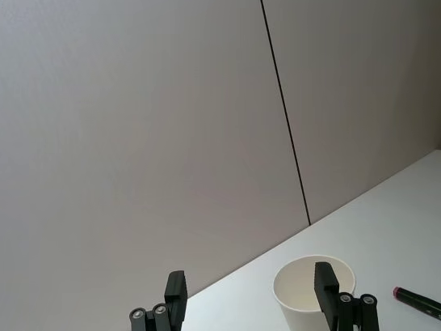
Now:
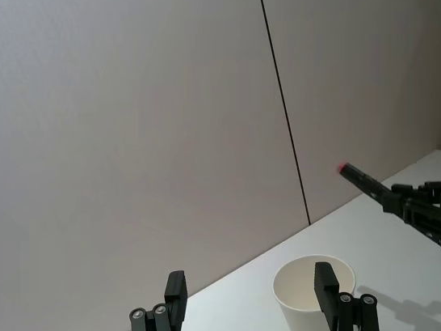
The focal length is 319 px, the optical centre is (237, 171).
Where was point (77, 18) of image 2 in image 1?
[77, 18]
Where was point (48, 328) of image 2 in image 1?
[48, 329]
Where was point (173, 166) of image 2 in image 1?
[173, 166]
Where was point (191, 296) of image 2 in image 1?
[191, 296]
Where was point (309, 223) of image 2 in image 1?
[310, 223]
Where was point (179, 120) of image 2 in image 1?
[179, 121]
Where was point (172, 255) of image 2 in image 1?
[172, 255]
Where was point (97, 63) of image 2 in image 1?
[97, 63]
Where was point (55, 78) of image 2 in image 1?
[55, 78]
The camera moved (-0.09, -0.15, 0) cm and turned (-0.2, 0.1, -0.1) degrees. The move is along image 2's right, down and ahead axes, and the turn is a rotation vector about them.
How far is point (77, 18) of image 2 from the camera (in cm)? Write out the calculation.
Match in image 1: (77, 18)
Lens distortion: small
With the camera's turn undone = (77, 18) rotated by (0.2, -0.1, 0.1) degrees = (76, 16)
Shift in y = 16 − 18 = -2 px, too small to triangulate
Depth by eye ≈ 39.0 cm
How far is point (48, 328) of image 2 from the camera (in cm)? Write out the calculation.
Match in image 1: (48, 329)
Lens distortion: small
With the camera's turn undone = (48, 329) rotated by (0.2, -0.1, 0.1) degrees = (47, 327)
Shift in x = 47 − 48 = -1 px, too small to triangulate
Depth by eye ≈ 44.4 cm
